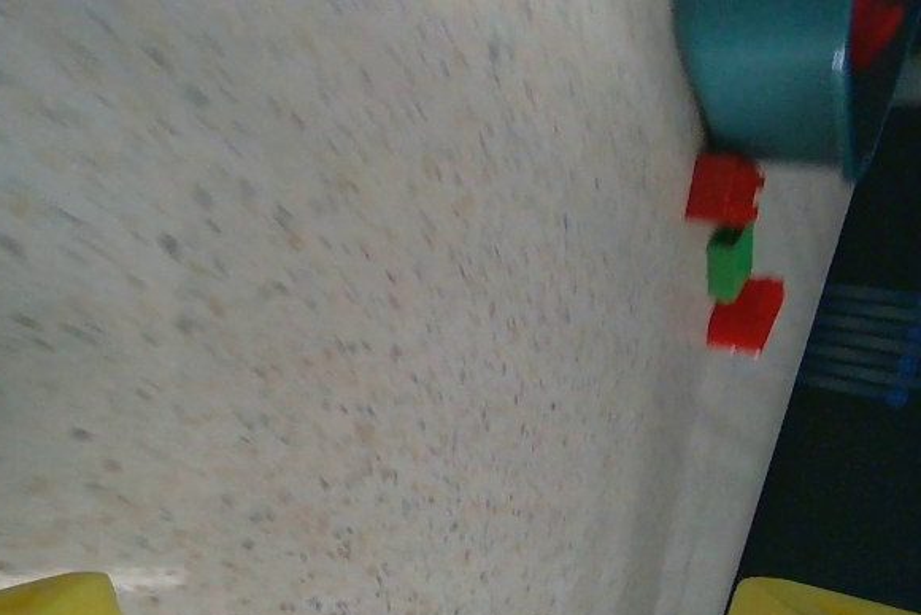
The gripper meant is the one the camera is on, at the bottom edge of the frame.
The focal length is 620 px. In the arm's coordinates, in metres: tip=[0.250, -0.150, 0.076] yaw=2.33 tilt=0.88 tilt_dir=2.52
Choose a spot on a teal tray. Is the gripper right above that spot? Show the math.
Teal tray: pixel (770, 80)
Where the gripper would land: (186, 474)
Offset right in the picture: about 0.245 m
Offset up in the picture: about 0.098 m
Picture right, in the arm's axes = (cos(yaw), sin(yaw)) = (cos(2.33), sin(2.33)) = (-0.688, 0.725)
Picture up, in the arm's axes = (-sin(yaw), cos(yaw)) = (-0.725, -0.688)
Move = offset right * picture right + offset up * picture up = 0.245 * (-0.688, 0.725) + 0.098 * (-0.725, -0.688) = (-0.240, 0.110) m
Goal = tip + move = (0.250, -0.150) + (-0.240, 0.110) = (0.010, -0.040) m
Length of the move = sqrt((-0.240)^2 + 0.110^2) = 0.264 m
Lined up (within 0.02 m)? 0.264 >= 0.02, so no
